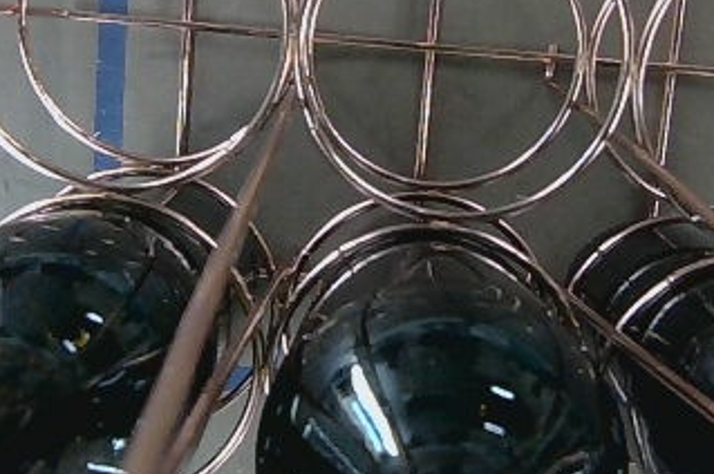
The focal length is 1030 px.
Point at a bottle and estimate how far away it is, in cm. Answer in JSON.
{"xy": [442, 448], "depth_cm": 16.8}
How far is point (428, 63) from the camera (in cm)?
37.1
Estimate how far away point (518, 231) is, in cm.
38.2
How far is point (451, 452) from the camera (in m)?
0.168
